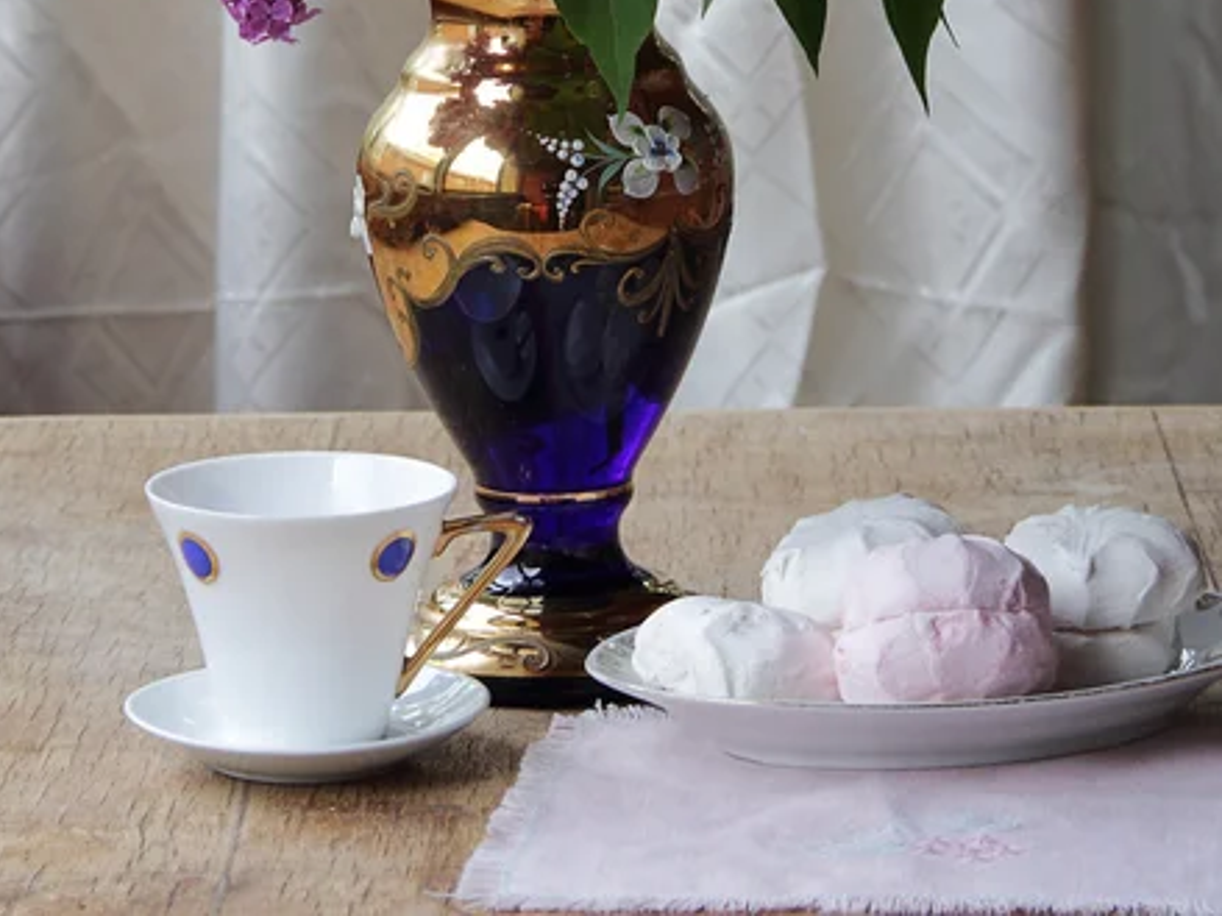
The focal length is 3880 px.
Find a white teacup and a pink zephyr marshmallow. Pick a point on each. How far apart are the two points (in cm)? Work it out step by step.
White teacup: pixel (313, 583), depth ≈ 122.2 cm
Pink zephyr marshmallow: pixel (945, 625), depth ≈ 120.3 cm
Difference in the image plane ≈ 19.7 cm
Depth difference = 122.2 − 120.3 = 1.9 cm
Distance = √(difference in the image plane² + depth difference²) = √(19.7² + 1.9²) = 19.8 cm
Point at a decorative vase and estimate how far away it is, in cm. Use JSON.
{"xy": [541, 285], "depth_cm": 133.9}
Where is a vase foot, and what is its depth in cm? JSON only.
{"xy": [541, 638], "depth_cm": 134.5}
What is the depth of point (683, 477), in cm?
170.3
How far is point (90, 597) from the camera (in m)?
1.50
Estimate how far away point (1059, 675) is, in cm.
123.9
